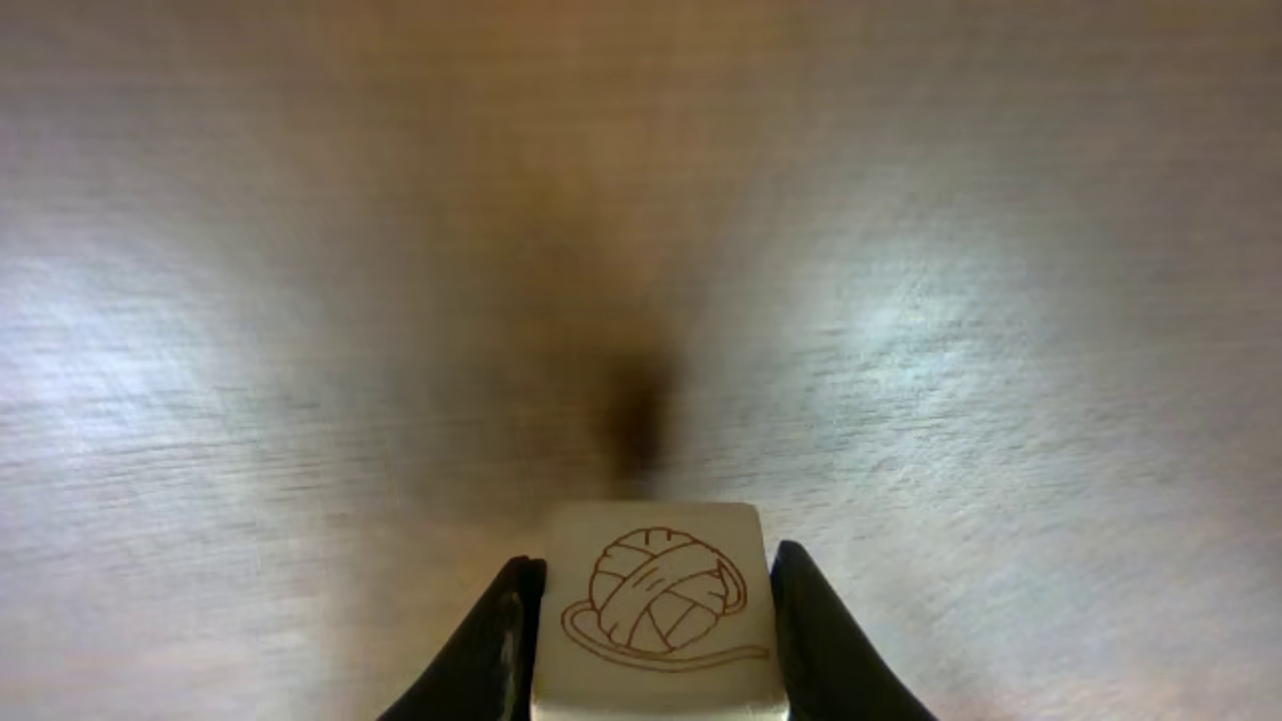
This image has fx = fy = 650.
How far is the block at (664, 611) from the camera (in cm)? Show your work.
True span ≈ 2.8 cm
Edge pixels: (541, 611), (772, 611)
Apparent span = 772 − 541 = 231 px
Depth = focal length × true span ÷ apparent span = 650 × 2.8 ÷ 231 = 7.9 cm
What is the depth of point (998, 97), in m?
0.083
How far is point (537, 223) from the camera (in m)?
0.086
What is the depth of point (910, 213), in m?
0.091
